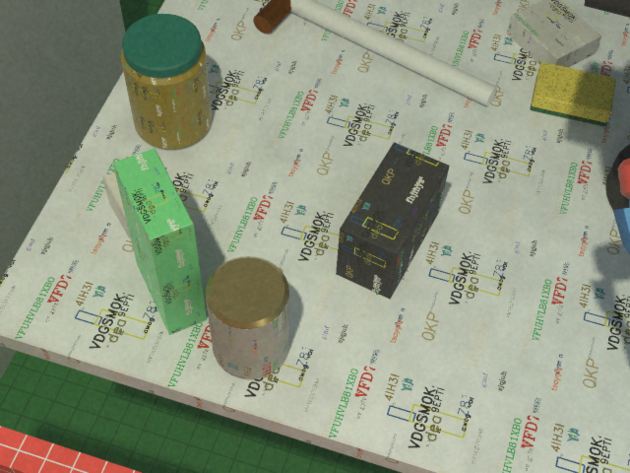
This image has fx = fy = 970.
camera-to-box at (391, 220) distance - 934mm
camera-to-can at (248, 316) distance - 843mm
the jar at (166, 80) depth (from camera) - 988mm
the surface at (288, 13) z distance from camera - 1194mm
